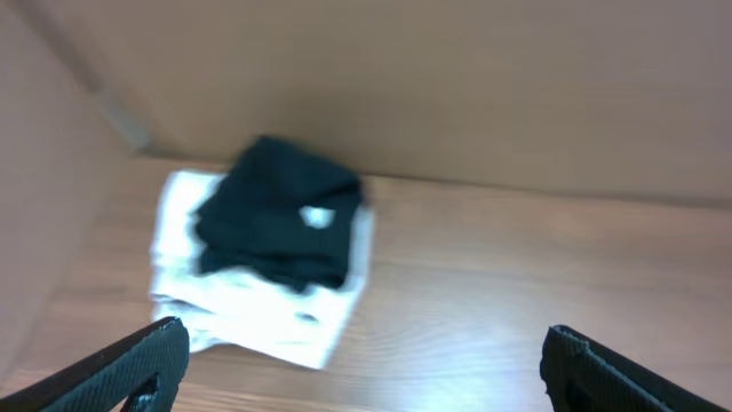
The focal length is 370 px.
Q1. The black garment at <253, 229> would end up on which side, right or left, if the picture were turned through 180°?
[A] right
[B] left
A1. [A] right

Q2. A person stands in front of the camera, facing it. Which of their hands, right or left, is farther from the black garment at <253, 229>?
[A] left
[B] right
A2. [A] left

